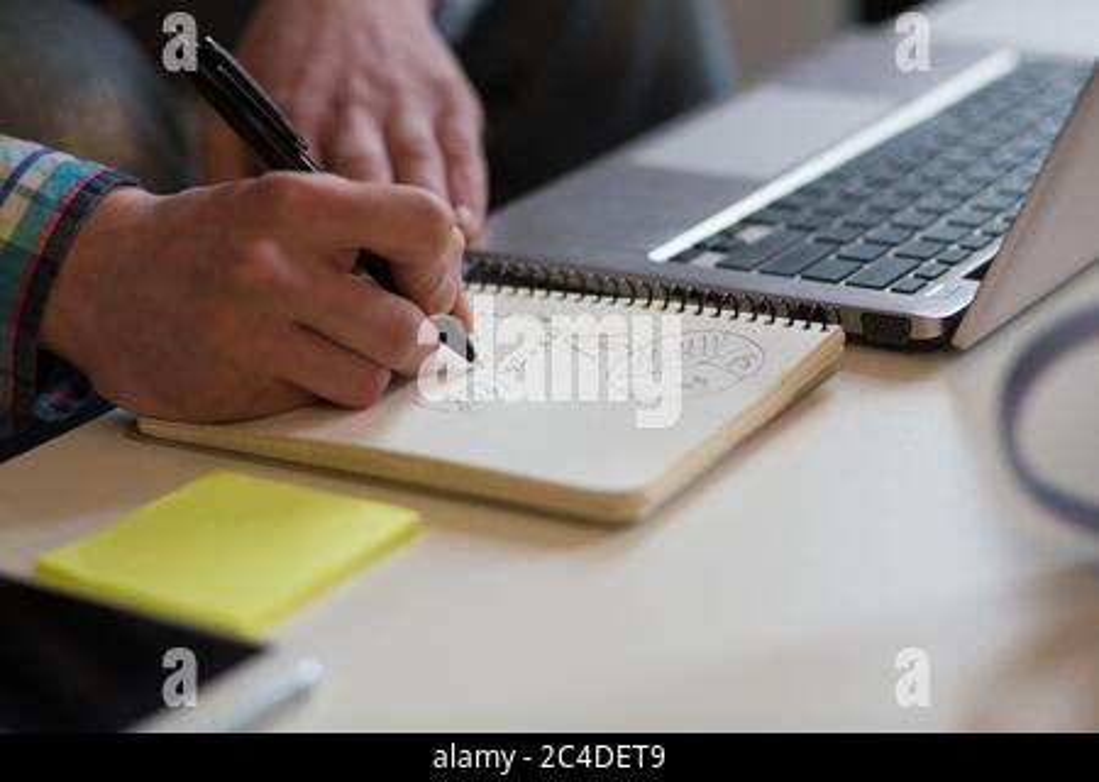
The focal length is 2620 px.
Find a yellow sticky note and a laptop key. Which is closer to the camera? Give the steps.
Yellow sticky note: at (228, 551), depth: about 72.6 cm
Laptop key: at (760, 250), depth: about 88.2 cm
Compare the depths: 72.6 < 88.2
Answer: yellow sticky note
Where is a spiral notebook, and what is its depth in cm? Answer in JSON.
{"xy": [567, 421], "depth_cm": 77.4}
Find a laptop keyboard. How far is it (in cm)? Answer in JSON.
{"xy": [912, 191], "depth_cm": 93.2}
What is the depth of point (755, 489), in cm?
75.7
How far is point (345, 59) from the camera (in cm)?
106.6
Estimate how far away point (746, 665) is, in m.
0.675
